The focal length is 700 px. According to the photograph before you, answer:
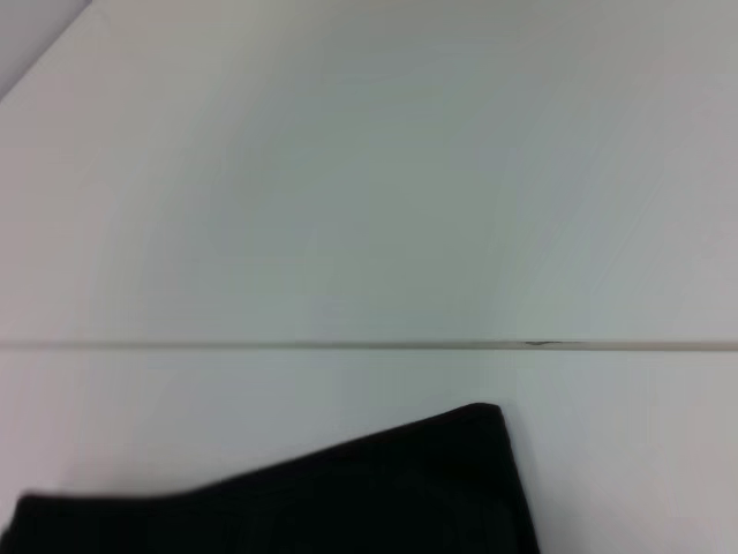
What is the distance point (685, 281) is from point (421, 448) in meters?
0.150

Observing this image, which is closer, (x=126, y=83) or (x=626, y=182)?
(x=626, y=182)

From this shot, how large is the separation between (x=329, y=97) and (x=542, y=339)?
0.323 meters

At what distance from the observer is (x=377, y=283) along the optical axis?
41.7 centimetres

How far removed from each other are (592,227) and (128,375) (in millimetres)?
296

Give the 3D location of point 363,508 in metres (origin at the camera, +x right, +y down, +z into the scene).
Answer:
(-0.005, 0.103, 0.315)

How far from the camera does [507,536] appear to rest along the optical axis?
28.4 cm

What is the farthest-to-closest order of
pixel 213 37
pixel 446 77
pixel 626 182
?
pixel 213 37 → pixel 446 77 → pixel 626 182

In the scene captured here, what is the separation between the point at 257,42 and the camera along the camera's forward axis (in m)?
0.710

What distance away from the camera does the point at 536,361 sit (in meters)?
0.340

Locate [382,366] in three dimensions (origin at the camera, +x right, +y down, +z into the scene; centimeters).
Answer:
(0.3, 4.7, 37.4)

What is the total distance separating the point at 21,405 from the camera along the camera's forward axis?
46.8 cm

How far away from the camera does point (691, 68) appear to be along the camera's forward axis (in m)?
0.442

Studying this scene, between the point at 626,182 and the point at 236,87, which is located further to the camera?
the point at 236,87

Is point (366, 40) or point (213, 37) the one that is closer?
point (366, 40)

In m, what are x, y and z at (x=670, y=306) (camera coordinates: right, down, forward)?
(0.139, 0.013, 0.333)

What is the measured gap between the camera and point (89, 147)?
69.6 centimetres

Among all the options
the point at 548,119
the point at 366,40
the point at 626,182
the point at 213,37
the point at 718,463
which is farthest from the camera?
the point at 213,37

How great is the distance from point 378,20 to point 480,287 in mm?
359

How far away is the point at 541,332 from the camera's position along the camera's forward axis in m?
0.350

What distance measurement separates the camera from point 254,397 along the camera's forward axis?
1.291 ft

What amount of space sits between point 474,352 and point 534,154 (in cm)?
15.2

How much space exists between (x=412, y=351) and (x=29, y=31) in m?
0.809
